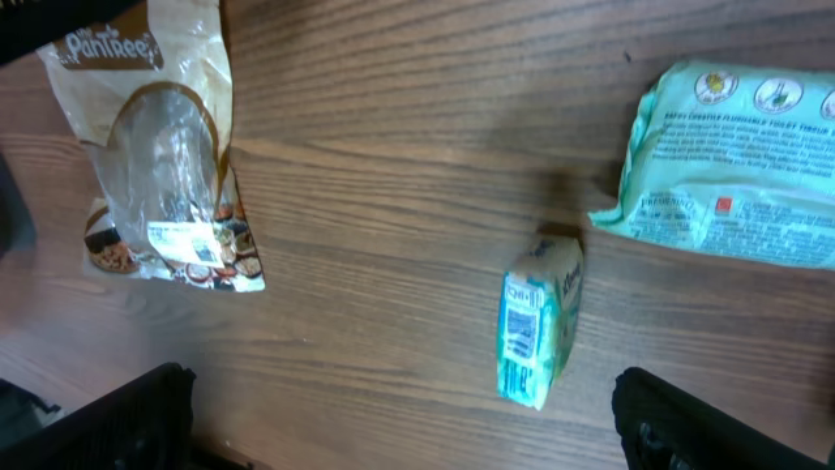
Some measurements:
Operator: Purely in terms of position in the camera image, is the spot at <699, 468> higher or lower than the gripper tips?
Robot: The spot at <699, 468> is lower in the camera image.
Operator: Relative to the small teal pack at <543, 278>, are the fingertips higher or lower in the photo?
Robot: In the photo, the fingertips appear lower than the small teal pack at <543, 278>.
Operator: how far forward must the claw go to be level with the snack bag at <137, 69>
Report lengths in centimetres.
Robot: Looks like 21.9cm.
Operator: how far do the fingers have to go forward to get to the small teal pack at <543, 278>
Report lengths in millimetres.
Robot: Approx. 85mm.
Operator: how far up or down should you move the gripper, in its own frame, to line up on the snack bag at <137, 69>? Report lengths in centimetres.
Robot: Go 5.5cm up.
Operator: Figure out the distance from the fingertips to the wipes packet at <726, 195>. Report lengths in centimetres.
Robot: I'd put it at 14.6cm.
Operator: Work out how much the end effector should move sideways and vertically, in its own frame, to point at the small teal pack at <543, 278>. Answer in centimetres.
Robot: Move 5.5cm right and 2.2cm down.
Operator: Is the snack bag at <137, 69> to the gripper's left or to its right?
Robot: Looks like left.
